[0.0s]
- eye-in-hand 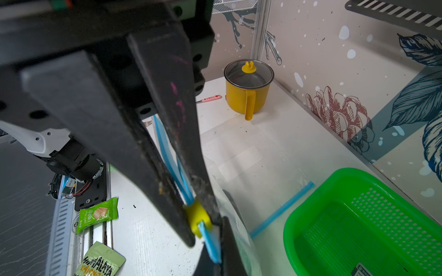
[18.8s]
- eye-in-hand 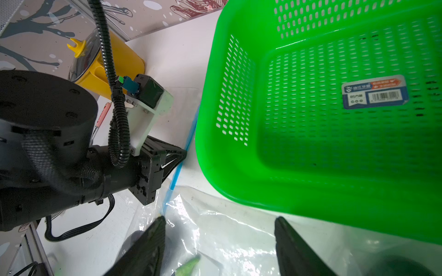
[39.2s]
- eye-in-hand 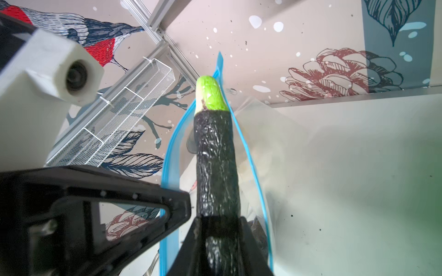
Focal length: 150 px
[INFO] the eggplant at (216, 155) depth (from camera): 9.6 centimeters.
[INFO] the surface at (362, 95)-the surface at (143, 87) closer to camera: The surface at (362, 95).
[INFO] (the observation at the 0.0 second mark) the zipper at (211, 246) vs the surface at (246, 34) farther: The surface at (246, 34).
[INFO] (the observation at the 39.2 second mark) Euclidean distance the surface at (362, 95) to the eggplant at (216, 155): 46.8 centimeters.
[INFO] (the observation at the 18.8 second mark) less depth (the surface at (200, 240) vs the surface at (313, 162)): The surface at (313, 162).
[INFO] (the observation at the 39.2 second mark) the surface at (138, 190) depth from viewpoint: 9.1 centimeters.
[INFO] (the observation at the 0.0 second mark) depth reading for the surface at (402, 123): 40.3 centimeters.
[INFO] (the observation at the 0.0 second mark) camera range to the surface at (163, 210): 6.2 centimeters.
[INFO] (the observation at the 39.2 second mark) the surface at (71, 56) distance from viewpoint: 8.7 centimeters.
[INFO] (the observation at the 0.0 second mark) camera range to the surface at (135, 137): 5.6 centimeters.
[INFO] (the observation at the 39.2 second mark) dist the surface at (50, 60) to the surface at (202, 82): 8.2 centimeters.
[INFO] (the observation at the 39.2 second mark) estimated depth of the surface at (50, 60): 8.2 centimeters.
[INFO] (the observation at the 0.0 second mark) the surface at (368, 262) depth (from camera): 33.0 centimeters.
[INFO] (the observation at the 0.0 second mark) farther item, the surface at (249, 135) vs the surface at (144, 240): The surface at (249, 135).
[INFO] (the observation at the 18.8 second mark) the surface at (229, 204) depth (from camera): 22.7 centimeters.
